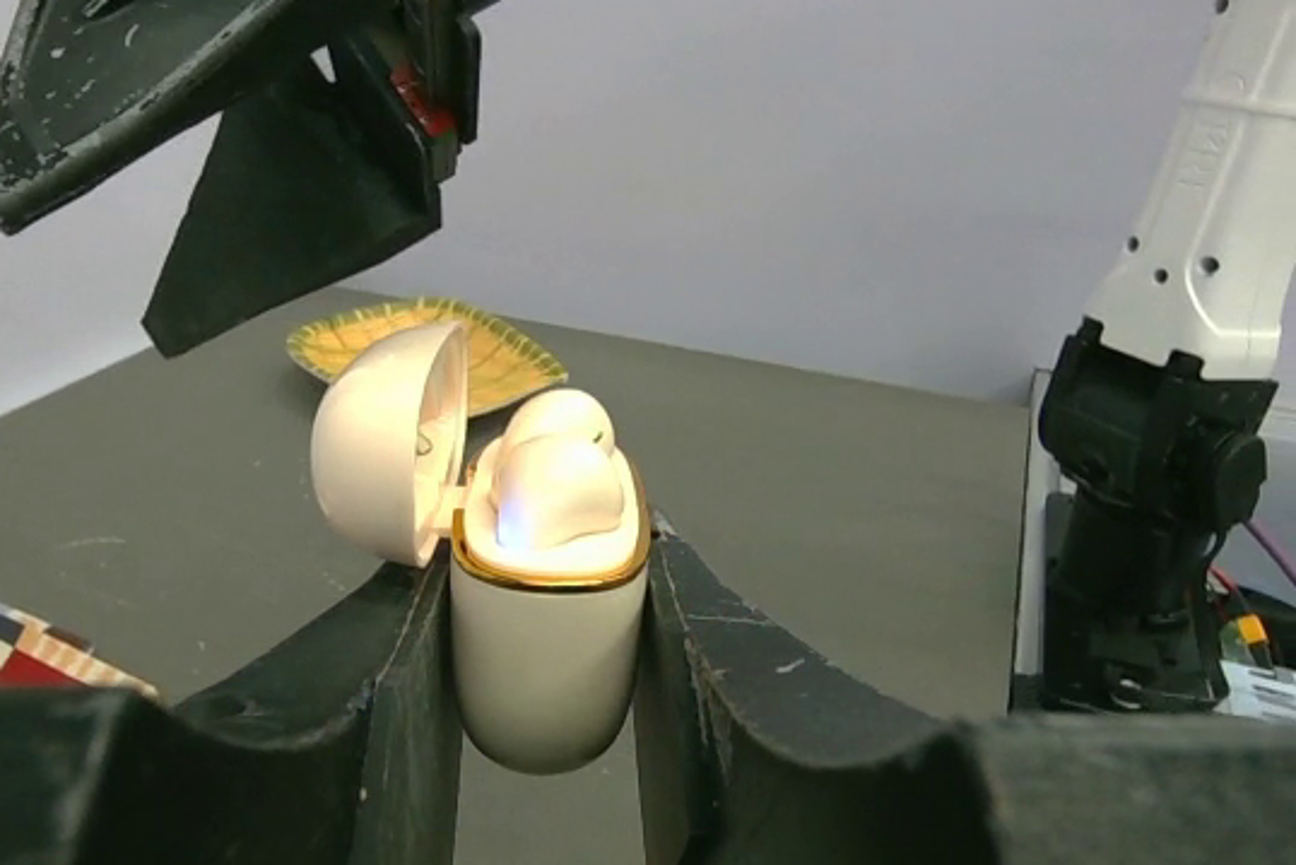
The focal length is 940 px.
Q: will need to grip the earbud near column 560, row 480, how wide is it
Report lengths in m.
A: 0.014 meters.
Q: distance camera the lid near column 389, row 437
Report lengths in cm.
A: 10.1 centimeters.
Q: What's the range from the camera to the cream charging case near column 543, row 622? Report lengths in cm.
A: 10.0 centimeters.
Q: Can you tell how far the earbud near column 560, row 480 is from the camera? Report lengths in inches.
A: 4.1 inches.
